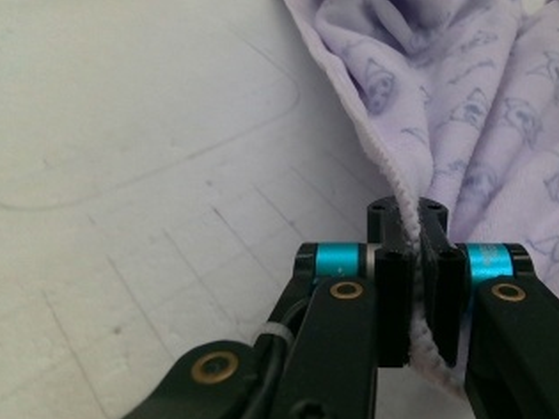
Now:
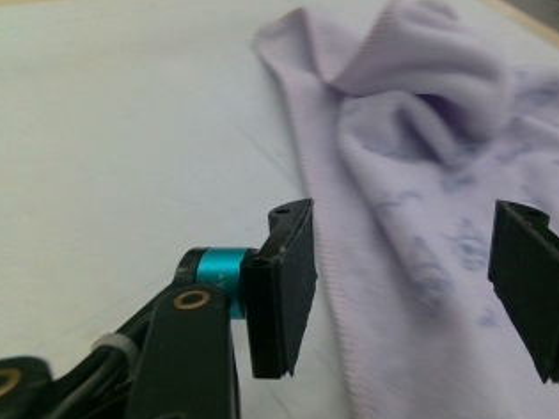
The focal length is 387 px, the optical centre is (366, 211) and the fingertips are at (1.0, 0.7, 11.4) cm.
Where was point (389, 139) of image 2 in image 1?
[361, 27]
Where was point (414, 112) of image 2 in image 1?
[375, 3]
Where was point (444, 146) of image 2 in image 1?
[403, 33]
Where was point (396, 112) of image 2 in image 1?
[363, 4]
